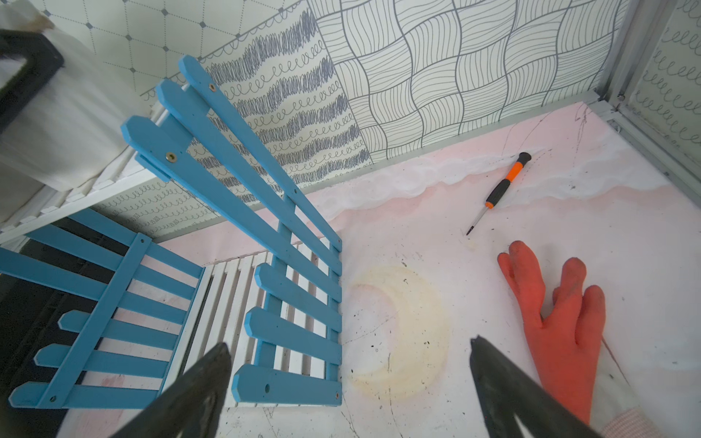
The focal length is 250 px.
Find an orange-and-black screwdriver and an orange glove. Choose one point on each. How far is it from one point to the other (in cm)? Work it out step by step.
Orange-and-black screwdriver: at (524, 157), depth ≈ 34.9 cm
Orange glove: at (563, 338), depth ≈ 22.1 cm
Gap across the image ≈ 18.9 cm
Depth gap = 34.9 - 22.1 = 12.8 cm
Straight-line distance = √(gap across the image² + depth gap²) = √(18.9² + 12.8²) = 22.8 cm
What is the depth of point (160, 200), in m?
0.567
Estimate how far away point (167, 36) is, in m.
0.327
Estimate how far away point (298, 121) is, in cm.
42.6
